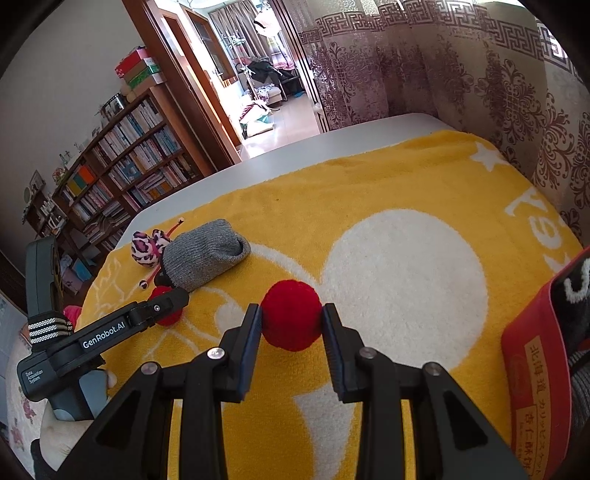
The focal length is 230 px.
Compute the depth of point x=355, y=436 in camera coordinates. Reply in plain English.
Depth: 3.9in.
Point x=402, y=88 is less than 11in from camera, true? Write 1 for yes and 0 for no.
0
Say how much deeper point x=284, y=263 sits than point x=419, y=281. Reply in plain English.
Point x=284, y=263 is 2.4in farther back.
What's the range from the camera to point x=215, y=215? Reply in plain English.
Roughly 12.7in from the viewpoint.
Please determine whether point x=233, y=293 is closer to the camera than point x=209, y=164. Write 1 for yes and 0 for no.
1
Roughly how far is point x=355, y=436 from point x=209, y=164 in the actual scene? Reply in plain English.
About 69.1in, straight-line.
